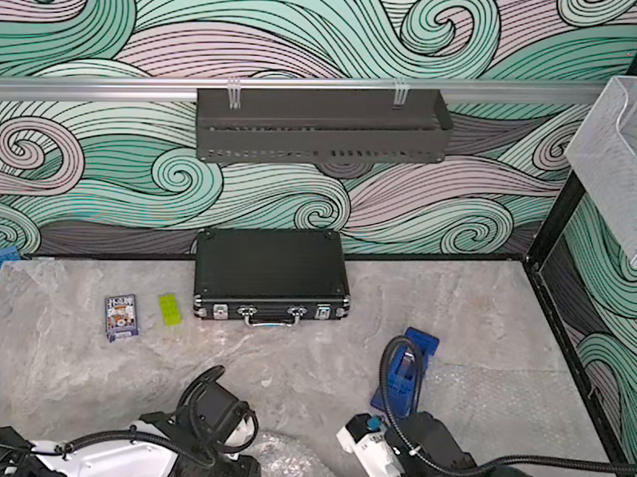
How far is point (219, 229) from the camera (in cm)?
121.7
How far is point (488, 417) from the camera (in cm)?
99.7
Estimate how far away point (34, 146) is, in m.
1.083
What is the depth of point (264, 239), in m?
1.221
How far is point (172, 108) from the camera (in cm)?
102.2
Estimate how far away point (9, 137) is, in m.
1.066
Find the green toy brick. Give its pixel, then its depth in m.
(169, 306), 1.138 m
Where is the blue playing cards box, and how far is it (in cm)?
(120, 310), 112.5 cm
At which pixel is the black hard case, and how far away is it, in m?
(251, 274), 1.146 m
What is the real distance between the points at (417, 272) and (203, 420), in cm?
68.3
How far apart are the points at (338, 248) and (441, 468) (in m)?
0.659
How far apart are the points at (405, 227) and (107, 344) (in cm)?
66.6
